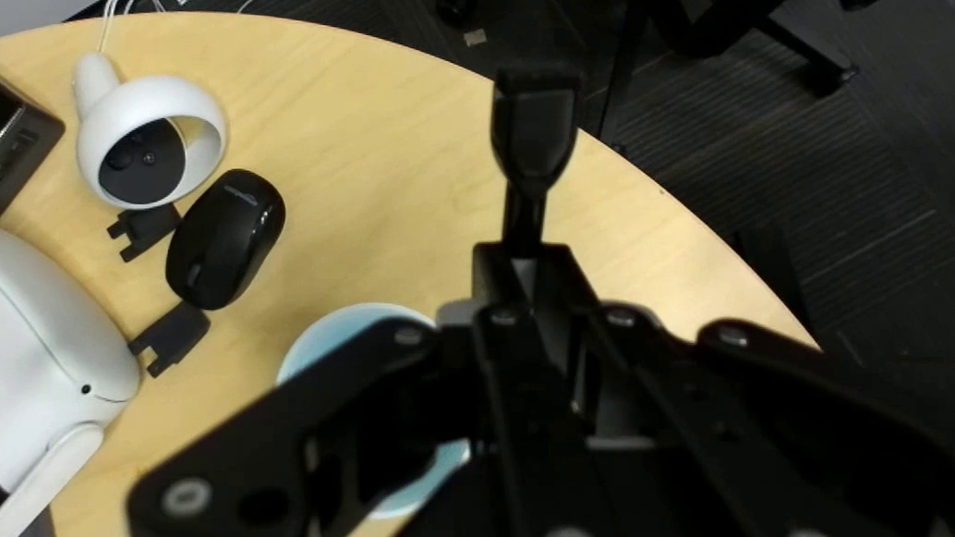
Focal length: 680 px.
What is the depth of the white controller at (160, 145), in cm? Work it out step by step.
True size ≈ 9.4 cm
Edge pixels: (79, 121), (219, 163)
Size in pixels = √((219 − 79)² + (163 − 121)²) = 146 px
Depth = focal length × true size ÷ size in pixels = 680 × 9.4 ÷ 146 = 43.8 cm
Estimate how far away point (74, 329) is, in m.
0.393
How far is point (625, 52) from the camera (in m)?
1.049
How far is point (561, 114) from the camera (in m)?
0.144
